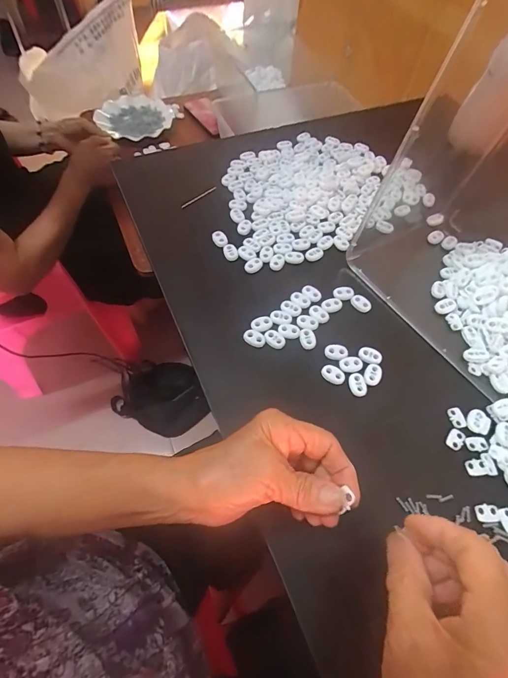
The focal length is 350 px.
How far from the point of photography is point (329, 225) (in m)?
0.43

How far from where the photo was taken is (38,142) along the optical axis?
2.571 ft

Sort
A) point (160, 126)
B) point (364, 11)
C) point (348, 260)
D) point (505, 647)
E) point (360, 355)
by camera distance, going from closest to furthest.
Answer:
point (505, 647) < point (360, 355) < point (348, 260) < point (160, 126) < point (364, 11)

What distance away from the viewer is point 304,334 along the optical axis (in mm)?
356

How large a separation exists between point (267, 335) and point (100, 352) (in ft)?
2.71

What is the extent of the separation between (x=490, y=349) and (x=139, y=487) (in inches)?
13.67

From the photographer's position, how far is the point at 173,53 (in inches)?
49.37

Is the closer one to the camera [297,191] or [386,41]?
[297,191]

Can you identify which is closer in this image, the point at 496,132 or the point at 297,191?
the point at 297,191

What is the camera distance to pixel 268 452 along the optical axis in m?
0.23

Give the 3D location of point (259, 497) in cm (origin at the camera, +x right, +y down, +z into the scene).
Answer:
(0.3, 10.0, 22.0)

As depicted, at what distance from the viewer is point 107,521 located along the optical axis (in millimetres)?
252

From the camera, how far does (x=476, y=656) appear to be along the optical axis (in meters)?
0.16

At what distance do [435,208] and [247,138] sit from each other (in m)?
0.29

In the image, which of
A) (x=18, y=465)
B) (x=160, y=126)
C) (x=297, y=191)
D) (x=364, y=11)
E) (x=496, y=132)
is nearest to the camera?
(x=18, y=465)

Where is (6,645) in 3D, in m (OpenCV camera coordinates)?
(-0.142, 0.176, 0.201)

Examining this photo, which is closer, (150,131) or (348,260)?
(348,260)

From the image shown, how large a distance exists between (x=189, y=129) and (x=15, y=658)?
1.08 meters

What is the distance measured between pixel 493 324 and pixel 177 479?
1.121 ft

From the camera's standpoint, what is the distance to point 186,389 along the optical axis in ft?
3.54

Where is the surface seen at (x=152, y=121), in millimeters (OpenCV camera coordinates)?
(-265, -570, 919)

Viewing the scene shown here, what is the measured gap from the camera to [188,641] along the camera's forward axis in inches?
12.96

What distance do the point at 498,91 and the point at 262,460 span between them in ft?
1.88
